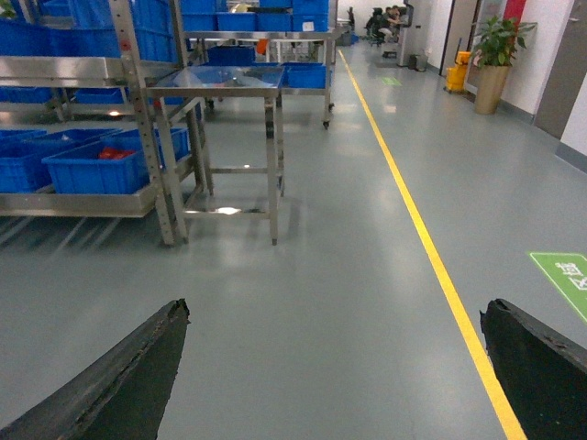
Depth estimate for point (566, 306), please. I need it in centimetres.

154.0

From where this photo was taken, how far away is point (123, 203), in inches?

63.6

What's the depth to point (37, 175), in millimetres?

1685

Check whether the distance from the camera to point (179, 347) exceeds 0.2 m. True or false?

False.

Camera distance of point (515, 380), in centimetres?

8.8

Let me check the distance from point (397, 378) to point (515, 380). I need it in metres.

1.271

